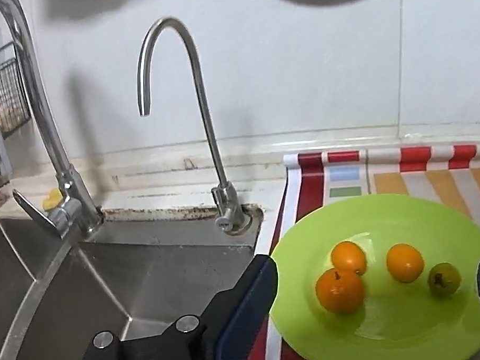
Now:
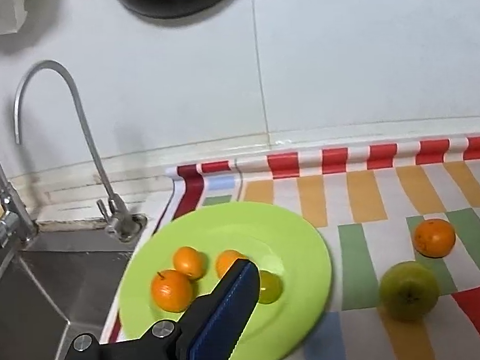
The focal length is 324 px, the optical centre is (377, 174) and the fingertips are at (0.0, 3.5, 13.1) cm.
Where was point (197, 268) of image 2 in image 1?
[362, 264]
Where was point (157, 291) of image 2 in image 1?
[326, 289]
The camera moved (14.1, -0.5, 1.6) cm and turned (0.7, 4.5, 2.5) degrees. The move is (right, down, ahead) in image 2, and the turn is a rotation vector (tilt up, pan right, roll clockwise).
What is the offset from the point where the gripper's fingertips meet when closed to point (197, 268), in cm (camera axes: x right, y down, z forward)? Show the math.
Same point in image 1: (362, 264)
Lens distortion: too large to triangulate
Estimated depth ≈ 26.7 cm
Right of the camera ≈ -17.3 cm
Down from the camera ≈ 9.0 cm
Offset = (right, down, depth) − fingertips = (-17.3, 9.0, 26.7) − (0.0, 3.5, 13.1) = (-17.3, 5.5, 13.6) cm
Is that point where the fingertips would close? no
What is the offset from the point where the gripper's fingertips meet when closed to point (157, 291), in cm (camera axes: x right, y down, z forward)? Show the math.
Same point in image 1: (326, 289)
Lens distortion: too large to triangulate
Estimated depth ≈ 22.4 cm
Right of the camera ≈ -19.4 cm
Down from the camera ≈ 10.3 cm
Offset = (right, down, depth) − fingertips = (-19.4, 10.3, 22.4) − (0.0, 3.5, 13.1) = (-19.4, 6.8, 9.3) cm
Is that point where the fingertips would close? no
